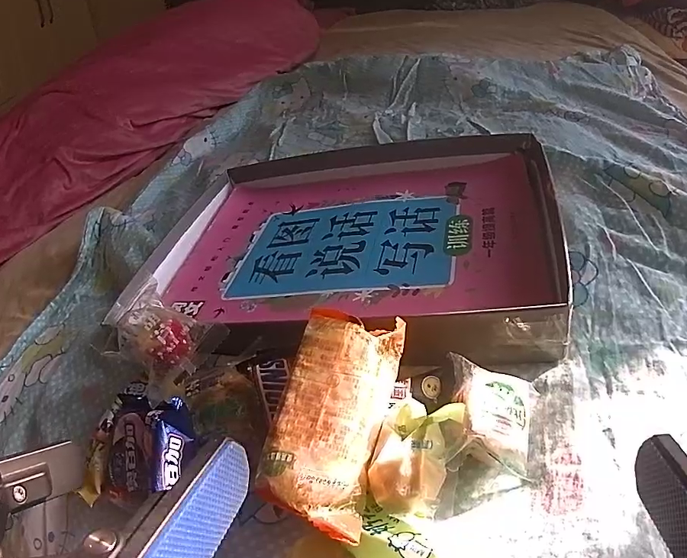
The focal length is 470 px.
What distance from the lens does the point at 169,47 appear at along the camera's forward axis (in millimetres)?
801

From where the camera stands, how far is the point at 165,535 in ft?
0.247

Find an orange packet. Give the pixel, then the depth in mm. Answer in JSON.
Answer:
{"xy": [332, 419], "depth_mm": 186}

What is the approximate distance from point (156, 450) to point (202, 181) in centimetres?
40.2

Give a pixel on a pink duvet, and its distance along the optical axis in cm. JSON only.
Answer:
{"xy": [91, 151], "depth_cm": 65.7}

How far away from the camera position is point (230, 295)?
13.21 inches

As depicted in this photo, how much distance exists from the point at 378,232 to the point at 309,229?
0.208 ft

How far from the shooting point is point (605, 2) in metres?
1.313

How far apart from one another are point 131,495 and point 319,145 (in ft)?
1.427

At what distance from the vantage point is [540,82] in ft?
1.907

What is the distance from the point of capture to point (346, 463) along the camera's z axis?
177 mm

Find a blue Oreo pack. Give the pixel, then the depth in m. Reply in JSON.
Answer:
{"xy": [171, 444], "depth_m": 0.200}

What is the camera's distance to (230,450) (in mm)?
108

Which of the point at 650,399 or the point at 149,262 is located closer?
the point at 650,399

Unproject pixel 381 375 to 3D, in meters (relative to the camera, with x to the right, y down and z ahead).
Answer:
(0.016, 0.042, 0.199)

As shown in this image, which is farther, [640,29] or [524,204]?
[640,29]

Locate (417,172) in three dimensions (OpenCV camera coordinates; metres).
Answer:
(0.064, -0.095, 0.409)

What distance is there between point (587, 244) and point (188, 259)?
317mm

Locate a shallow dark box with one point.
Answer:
(545, 199)

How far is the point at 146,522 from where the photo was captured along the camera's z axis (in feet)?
0.252

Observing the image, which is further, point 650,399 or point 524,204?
point 524,204
